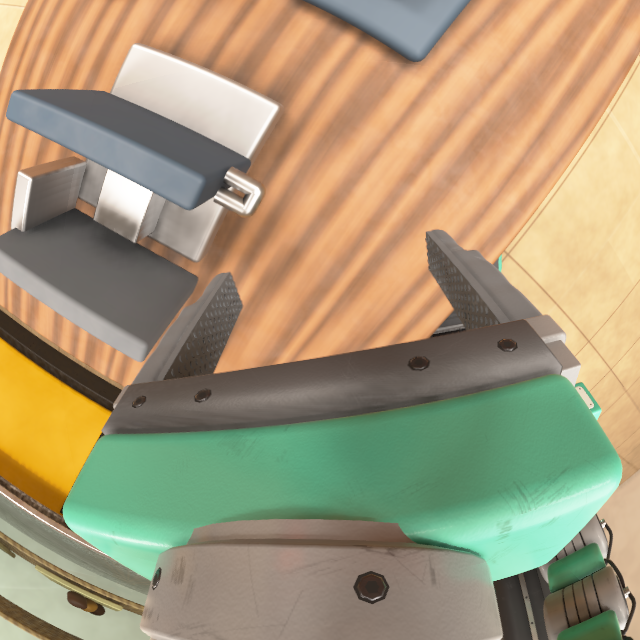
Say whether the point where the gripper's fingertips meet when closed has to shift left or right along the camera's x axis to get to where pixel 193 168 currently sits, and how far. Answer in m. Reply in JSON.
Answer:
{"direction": "left", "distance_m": 0.096}

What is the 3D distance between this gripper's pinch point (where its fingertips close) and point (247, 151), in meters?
0.241

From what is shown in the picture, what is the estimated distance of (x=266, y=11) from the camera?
274 mm

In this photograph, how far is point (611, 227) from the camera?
1163 mm

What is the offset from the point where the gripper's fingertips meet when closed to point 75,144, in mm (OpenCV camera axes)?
(-198, -110, 3)

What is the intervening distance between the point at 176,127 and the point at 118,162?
124 mm

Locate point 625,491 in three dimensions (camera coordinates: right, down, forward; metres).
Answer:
(3.892, 2.185, 2.550)

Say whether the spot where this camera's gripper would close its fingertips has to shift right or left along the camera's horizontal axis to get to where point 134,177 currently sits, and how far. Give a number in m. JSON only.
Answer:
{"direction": "left", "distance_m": 0.143}

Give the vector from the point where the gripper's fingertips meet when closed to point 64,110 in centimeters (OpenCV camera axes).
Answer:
(-21.0, -13.9, -1.1)

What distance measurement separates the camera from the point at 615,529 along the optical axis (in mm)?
2382

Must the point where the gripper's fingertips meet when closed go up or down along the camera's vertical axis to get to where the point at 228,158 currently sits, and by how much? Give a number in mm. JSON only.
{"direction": "up", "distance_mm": 127}

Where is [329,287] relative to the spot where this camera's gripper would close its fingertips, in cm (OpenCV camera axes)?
(0.8, -1.8, 28.7)

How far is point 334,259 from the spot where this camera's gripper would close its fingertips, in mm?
270

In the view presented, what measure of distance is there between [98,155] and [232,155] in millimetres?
144

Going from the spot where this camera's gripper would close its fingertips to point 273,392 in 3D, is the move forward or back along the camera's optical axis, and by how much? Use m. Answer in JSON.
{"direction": "back", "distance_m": 0.112}

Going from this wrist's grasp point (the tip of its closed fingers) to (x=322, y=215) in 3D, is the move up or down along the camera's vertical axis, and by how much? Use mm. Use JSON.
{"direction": "up", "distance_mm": 107}

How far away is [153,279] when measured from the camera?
361 mm

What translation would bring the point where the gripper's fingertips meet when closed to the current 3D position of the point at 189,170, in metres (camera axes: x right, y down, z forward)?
(-0.097, -0.077, 0.023)

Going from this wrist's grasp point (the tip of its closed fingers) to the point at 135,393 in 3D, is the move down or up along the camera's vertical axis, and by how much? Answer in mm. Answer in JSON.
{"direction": "down", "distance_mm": 49}

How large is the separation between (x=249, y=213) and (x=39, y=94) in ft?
0.787
